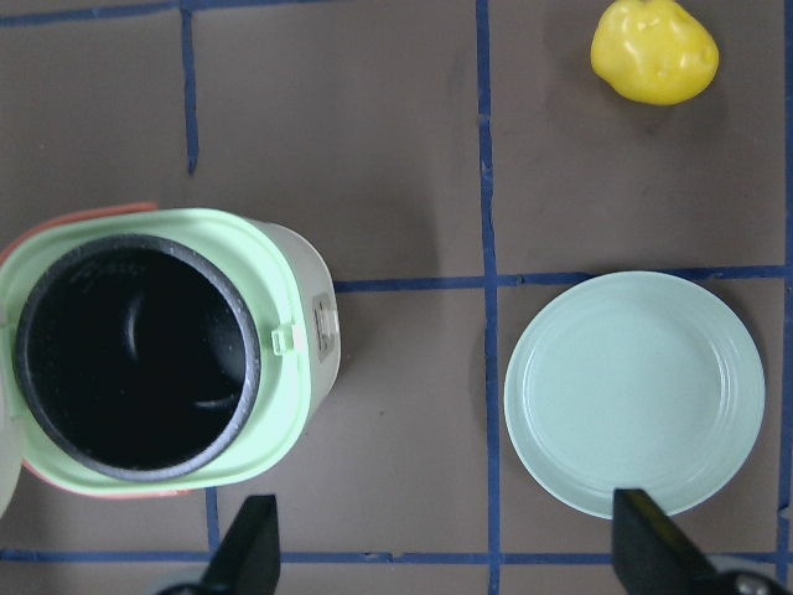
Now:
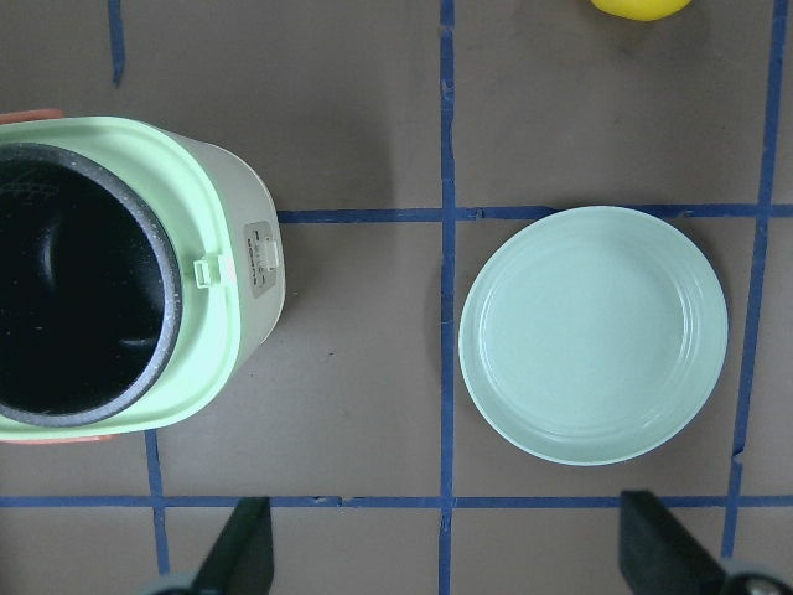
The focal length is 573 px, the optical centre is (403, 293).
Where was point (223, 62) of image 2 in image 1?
[285, 151]
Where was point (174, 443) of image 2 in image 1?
[233, 500]
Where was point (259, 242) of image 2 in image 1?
[322, 311]
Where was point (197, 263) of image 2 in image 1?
[274, 333]
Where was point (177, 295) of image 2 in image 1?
[257, 361]
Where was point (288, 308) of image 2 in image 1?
[342, 370]
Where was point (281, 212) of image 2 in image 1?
[336, 283]
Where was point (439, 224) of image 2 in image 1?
[481, 291]
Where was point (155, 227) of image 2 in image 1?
[240, 302]
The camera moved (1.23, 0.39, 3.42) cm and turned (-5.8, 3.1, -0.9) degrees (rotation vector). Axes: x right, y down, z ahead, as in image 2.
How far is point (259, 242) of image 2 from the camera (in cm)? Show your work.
Same point in image 1: (322, 311)
Lens distortion: small
Corrected for the turn = (322, 311) rotated by (5.8, -3.1, 0.9) degrees = (290, 251)
Disparity in x = 290 - 259 = 31 px
Pixels from centre = 290 - 403 = -113 px
Depth = (focal length * move right - pixels from centre * move ahead) / disparity = (573 * 1.23 - (-113) * 3.42) / 31 = (704.79 - (-386.46)) / 31 = 1091.25 / 31 = 35.2 cm
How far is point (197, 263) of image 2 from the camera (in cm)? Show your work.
Same point in image 1: (274, 333)
Lens distortion: small
Corrected for the turn = (274, 333) rotated by (5.8, -3.1, 0.9) degrees = (241, 273)
Disparity in x = 241 - 197 = 44 px
Pixels from centre = 241 - 403 = -162 px
Depth = (focal length * move right - pixels from centre * move ahead) / disparity = (573 * 1.23 - (-162) * 3.42) / 44 = (704.79 - (-554.04)) / 44 = 1258.83 / 44 = 28.6 cm
